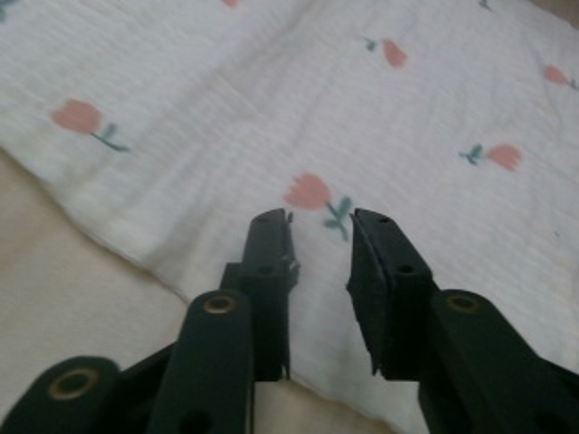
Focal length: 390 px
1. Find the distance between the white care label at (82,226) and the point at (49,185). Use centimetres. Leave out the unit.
Not in frame.
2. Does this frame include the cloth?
Yes.
